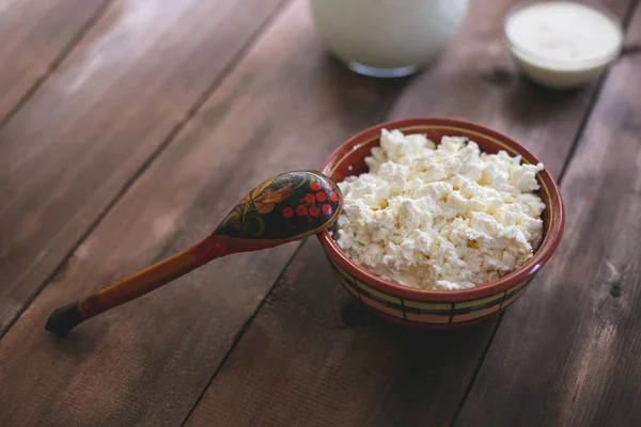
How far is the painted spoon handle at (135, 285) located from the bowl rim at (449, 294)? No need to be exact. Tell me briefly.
approx 18 cm
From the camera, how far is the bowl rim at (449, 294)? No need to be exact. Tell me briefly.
It's roughly 57 cm from the lens.
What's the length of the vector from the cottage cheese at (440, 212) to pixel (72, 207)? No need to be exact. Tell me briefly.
Around 26 cm.
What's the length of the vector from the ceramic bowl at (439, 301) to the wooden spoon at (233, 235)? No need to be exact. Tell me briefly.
Around 12 cm.
